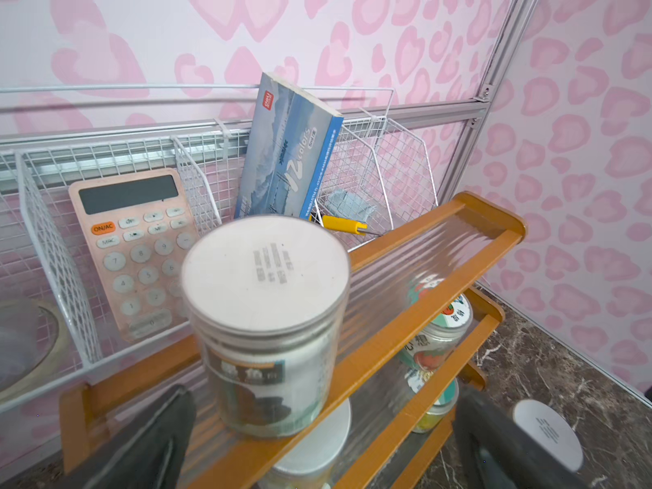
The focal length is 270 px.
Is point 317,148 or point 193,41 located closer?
point 317,148

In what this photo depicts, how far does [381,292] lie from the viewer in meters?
0.265

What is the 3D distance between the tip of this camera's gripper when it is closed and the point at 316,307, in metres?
0.032

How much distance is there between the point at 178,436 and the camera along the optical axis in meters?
0.082

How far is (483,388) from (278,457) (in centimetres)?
49.9

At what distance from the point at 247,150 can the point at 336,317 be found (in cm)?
23.3

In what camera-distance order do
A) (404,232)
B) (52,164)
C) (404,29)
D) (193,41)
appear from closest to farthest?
1. (52,164)
2. (193,41)
3. (404,232)
4. (404,29)

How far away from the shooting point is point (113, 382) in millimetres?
178

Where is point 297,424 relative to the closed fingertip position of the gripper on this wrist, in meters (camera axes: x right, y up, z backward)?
(-0.015, -0.048, -0.065)

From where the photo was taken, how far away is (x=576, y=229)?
623 millimetres

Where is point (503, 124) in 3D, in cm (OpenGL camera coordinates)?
(42.7, 27.0, -66.3)

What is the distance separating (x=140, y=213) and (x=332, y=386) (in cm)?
21.4

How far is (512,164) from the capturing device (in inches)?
26.66

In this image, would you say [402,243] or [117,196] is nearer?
[117,196]

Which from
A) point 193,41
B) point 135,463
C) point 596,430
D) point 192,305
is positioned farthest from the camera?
point 596,430

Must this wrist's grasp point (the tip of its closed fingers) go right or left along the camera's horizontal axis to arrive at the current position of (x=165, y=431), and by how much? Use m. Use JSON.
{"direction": "left", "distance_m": 0.043}

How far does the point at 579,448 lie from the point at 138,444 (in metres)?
0.533

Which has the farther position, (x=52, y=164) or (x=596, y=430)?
(x=596, y=430)

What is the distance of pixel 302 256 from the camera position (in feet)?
0.463

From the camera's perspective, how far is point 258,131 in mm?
279

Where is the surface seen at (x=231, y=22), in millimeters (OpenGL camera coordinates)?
(-98, 217, -282)

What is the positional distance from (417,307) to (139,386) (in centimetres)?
22.6

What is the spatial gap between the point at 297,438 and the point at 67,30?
330mm

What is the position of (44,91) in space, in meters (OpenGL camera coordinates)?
(-0.223, 0.113, -0.211)

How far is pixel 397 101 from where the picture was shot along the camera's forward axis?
0.505 metres

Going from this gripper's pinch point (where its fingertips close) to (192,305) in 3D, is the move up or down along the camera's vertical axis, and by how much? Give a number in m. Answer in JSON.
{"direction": "up", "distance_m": 0.026}

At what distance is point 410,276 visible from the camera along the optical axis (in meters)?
0.287
